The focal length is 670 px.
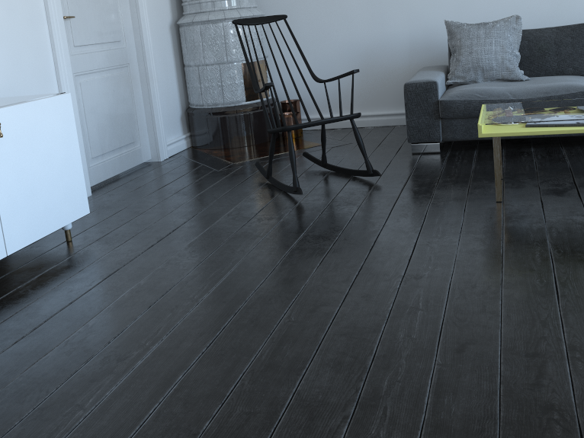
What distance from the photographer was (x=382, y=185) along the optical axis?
149 inches

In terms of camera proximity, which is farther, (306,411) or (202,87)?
(202,87)

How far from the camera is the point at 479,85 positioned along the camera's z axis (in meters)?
4.47

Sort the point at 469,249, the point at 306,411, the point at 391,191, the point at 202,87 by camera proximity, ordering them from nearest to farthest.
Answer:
the point at 306,411 → the point at 469,249 → the point at 391,191 → the point at 202,87

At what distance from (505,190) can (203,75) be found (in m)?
2.72

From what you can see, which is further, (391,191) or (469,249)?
(391,191)

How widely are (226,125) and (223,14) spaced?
87 centimetres

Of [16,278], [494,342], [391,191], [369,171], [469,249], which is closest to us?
[494,342]

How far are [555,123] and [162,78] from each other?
3.13 meters

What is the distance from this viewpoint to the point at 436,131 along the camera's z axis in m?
4.34

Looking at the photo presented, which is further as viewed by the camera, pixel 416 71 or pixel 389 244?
pixel 416 71

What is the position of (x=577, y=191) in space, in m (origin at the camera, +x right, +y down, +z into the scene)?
(1.42, -0.14, 3.36)

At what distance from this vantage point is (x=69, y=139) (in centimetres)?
322

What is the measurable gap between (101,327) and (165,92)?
3185mm

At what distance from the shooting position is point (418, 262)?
263cm

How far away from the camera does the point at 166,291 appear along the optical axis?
2616 mm

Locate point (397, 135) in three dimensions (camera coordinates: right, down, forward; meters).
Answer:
(0.81, -0.64, 5.12)

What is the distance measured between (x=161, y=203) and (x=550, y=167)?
2217 millimetres

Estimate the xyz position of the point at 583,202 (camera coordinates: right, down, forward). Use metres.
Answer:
(1.34, -0.08, 3.12)

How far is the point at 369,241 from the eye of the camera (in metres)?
2.91

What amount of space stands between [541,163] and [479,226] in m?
1.18

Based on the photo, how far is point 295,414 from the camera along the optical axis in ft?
5.75

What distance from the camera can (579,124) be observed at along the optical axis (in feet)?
9.89
